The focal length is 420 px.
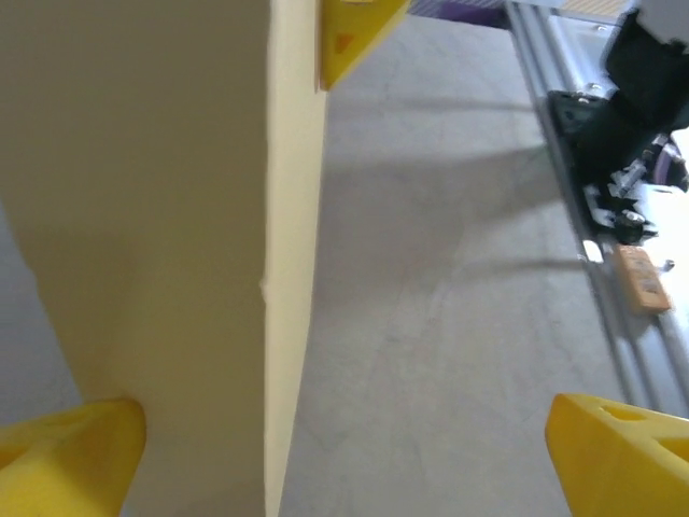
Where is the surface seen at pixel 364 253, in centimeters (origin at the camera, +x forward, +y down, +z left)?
(34.4, -0.5, -2.1)

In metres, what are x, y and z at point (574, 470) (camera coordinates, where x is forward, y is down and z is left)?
(0.084, 0.042, -0.047)

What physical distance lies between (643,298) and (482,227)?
137 millimetres

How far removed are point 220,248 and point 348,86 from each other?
425 millimetres

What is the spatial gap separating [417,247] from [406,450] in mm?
160

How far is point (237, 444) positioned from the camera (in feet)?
0.34

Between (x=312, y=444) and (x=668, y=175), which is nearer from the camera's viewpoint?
(x=312, y=444)

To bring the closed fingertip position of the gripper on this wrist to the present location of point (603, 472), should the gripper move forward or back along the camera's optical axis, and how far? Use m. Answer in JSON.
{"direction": "back", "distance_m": 0.017}

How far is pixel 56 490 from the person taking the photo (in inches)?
2.68

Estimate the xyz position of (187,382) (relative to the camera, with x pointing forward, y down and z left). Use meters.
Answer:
(0.092, 0.027, 0.033)

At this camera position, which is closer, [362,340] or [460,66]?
[362,340]

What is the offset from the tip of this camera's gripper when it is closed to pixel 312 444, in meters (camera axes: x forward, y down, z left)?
(0.171, 0.080, 0.017)

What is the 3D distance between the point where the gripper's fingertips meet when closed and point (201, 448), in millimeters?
38

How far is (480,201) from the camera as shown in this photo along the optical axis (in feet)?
1.28

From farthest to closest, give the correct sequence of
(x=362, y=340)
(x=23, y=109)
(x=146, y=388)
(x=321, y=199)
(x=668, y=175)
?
(x=668, y=175)
(x=321, y=199)
(x=362, y=340)
(x=146, y=388)
(x=23, y=109)

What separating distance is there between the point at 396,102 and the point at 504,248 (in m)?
0.20

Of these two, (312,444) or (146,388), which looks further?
(312,444)

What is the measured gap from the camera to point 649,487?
0.212ft

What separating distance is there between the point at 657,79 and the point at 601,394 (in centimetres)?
25.0

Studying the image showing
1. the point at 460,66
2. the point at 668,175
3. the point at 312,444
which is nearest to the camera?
the point at 312,444

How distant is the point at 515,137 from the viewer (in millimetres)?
447

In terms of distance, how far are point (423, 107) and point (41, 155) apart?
43.8 centimetres

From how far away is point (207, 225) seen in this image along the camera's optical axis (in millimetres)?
73

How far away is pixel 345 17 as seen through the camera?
0.11 metres

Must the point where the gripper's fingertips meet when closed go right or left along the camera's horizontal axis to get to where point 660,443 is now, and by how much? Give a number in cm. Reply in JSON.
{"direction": "right", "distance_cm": 5.3}

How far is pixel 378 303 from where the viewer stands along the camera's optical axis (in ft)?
1.05

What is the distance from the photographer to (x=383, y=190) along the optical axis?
0.38 meters
